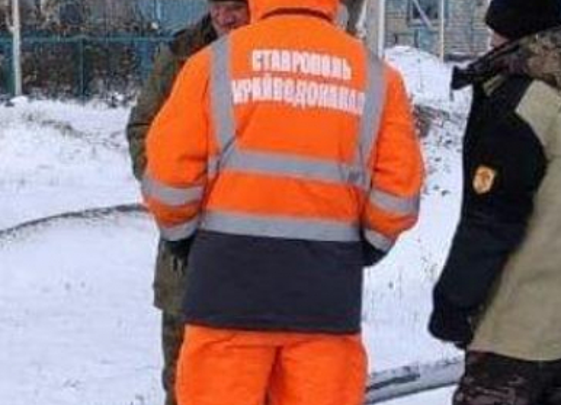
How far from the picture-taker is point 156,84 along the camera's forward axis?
15.8 feet

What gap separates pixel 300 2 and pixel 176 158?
53cm

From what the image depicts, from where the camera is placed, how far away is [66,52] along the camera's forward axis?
22996 millimetres

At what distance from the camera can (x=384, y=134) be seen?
4210 millimetres

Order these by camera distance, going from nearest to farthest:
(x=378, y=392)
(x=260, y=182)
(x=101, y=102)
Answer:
(x=260, y=182)
(x=378, y=392)
(x=101, y=102)

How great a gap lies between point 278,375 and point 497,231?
710 mm

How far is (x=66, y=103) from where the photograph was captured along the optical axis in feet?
67.0

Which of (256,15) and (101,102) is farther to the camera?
(101,102)

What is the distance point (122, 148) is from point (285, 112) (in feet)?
40.9

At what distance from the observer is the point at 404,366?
26.5 ft

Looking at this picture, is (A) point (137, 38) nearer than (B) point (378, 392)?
No

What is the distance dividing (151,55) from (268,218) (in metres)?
20.0

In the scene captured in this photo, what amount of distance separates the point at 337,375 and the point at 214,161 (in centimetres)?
65

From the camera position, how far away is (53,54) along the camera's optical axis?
902 inches

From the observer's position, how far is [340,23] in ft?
14.5

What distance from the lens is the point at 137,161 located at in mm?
4668

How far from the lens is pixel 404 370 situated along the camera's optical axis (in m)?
7.61

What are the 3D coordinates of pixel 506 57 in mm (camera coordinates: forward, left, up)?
(4431, -622, 401)

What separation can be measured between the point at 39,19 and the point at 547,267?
66.0ft

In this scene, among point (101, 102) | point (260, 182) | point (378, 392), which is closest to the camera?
point (260, 182)

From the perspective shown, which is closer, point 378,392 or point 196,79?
point 196,79

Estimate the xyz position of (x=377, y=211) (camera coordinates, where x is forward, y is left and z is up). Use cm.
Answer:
(420, -25, -2)

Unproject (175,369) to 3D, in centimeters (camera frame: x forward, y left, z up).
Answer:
(469, 30, -48)
